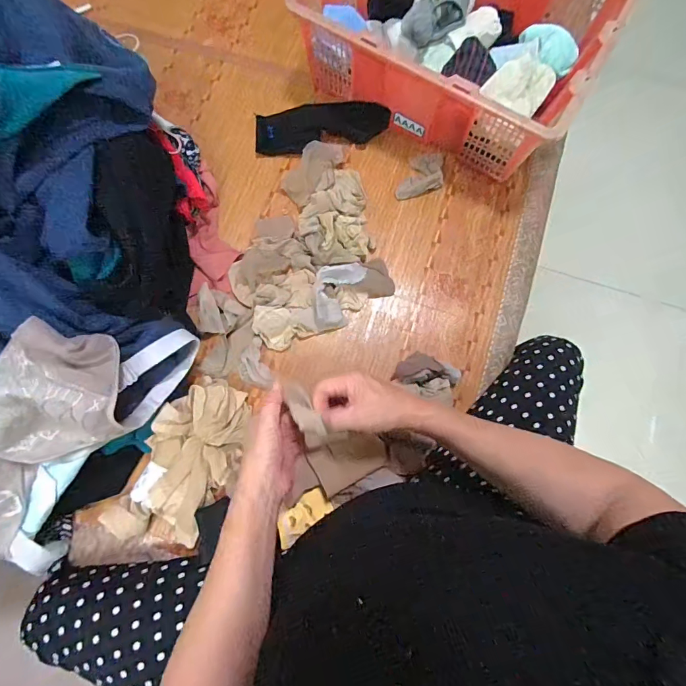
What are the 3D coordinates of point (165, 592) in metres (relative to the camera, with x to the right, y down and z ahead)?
(-0.214, 0.301, 0.486)

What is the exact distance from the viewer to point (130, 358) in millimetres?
476

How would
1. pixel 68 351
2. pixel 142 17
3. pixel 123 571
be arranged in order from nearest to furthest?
pixel 68 351
pixel 123 571
pixel 142 17

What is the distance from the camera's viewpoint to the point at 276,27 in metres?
0.741

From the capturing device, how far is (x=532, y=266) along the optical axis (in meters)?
0.667

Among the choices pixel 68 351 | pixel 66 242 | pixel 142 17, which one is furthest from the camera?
pixel 142 17

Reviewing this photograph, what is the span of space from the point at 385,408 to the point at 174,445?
0.308 m

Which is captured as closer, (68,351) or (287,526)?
(68,351)

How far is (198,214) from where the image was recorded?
65.2 centimetres

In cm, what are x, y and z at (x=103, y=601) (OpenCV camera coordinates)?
(-28.7, 30.9, 48.2)

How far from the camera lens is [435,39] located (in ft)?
2.200

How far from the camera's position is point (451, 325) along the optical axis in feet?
2.103

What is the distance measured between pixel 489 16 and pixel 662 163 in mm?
965

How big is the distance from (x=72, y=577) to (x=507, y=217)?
0.830m

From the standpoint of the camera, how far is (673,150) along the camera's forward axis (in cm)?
119.7

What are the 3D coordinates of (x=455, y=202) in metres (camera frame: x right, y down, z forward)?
(0.199, -0.248, 0.680)

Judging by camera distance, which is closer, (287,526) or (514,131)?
(287,526)

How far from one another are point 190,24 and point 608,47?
0.744 m

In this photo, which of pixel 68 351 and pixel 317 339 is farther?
pixel 317 339

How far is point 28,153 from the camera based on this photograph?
1.426 ft

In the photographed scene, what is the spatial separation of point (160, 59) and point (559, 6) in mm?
723

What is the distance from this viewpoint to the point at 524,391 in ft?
1.858

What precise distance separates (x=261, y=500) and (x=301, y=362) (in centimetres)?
24.8
